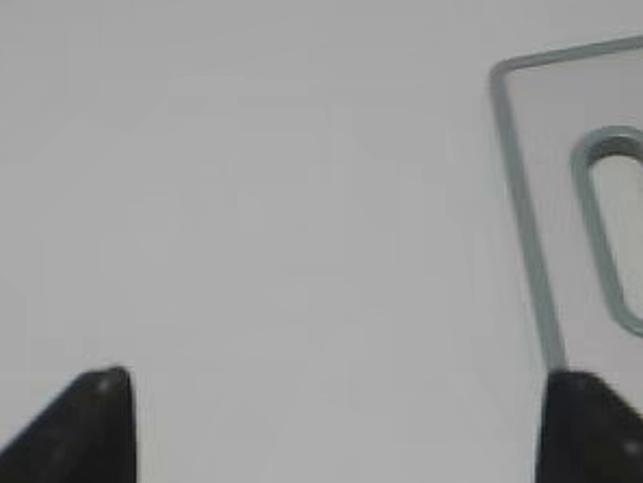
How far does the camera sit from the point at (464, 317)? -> It's roughly 44.5 centimetres from the lens.
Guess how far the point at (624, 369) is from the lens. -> About 41.2 centimetres from the camera.
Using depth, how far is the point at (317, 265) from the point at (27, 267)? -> Around 14.4 centimetres.
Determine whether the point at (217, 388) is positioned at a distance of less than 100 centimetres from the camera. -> yes
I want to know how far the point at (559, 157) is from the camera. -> It's 48.2 centimetres away.
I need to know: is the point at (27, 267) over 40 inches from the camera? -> no
